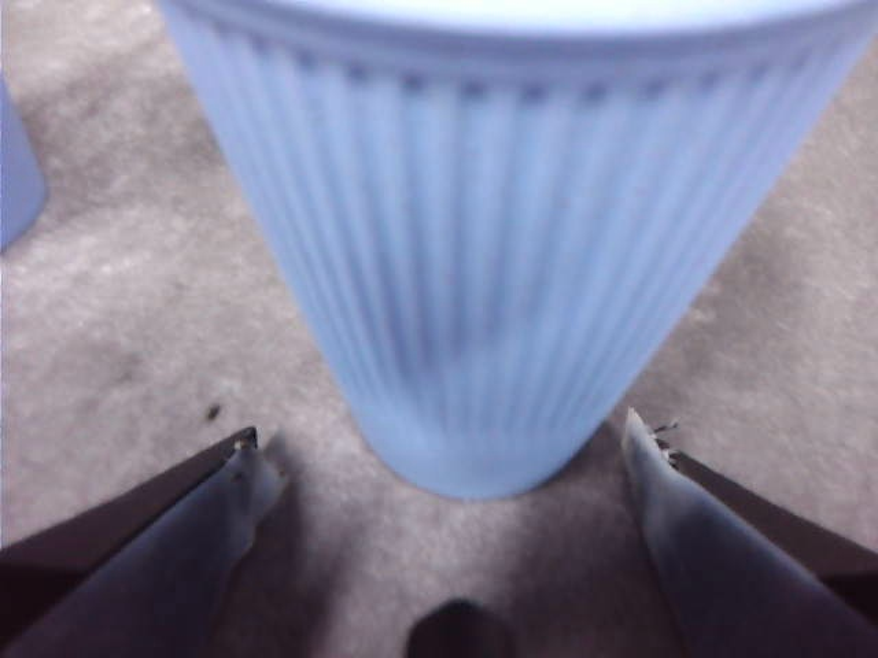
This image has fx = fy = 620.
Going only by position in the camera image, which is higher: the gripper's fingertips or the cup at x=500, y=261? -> the cup at x=500, y=261
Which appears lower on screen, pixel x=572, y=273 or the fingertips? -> the fingertips
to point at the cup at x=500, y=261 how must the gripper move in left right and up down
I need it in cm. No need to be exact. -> 0 centimeters right, then 6 centimeters up
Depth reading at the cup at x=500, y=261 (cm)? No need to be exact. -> 6 centimeters
